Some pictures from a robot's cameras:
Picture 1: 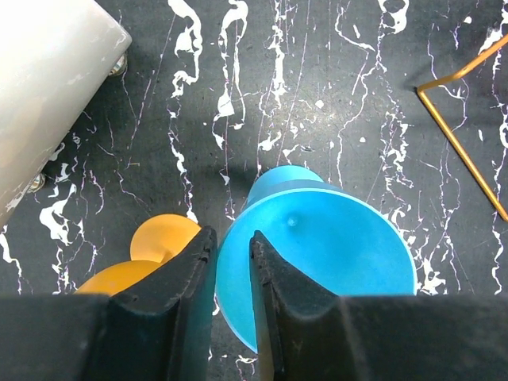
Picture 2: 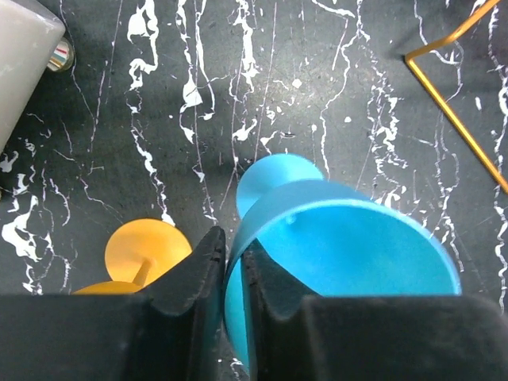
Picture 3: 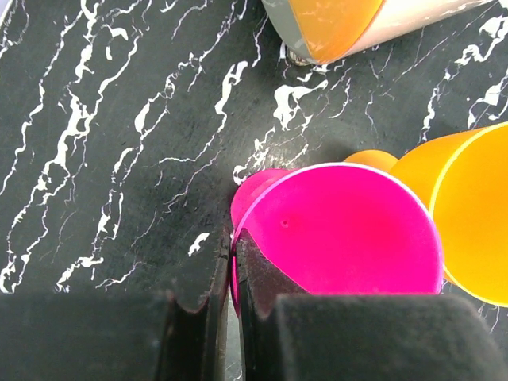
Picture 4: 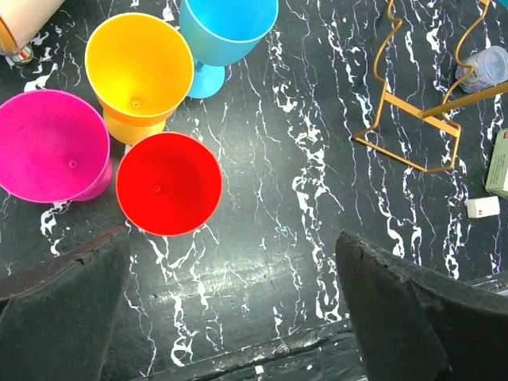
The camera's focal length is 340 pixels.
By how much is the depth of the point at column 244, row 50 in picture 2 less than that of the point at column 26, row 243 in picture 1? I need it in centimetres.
5.5

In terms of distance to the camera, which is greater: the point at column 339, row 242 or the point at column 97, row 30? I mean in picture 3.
point at column 97, row 30

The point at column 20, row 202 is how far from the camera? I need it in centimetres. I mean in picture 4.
37.2

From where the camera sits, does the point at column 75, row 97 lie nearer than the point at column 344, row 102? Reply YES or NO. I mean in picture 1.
YES

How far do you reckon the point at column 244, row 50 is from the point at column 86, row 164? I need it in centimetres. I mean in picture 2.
15.2

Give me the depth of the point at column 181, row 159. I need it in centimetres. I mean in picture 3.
30.7

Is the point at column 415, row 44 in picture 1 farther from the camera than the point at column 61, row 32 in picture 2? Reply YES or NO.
YES

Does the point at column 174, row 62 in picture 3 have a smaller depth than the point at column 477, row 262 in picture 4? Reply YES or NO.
YES

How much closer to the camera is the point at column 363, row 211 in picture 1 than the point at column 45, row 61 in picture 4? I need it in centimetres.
23.1

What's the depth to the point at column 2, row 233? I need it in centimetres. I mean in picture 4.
36.5

